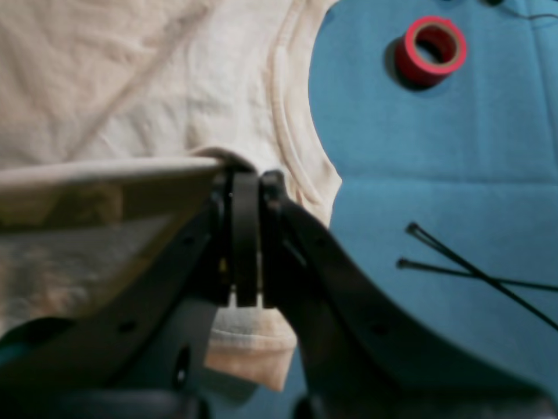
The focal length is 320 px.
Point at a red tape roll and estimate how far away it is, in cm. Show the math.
Location: (432, 32)
Endpoints: (404, 77), (455, 26)
Size in pixels = sqrt((455 - 404)^2 + (77 - 26)^2) = 72 px
Real size: about 5.2 cm
Depth = focal length * real size / size in pixels = 320 * 5.2 / 72 = 23.1 cm
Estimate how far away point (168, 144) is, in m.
0.20
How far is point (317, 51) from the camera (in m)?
0.23
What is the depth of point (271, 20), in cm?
23.2
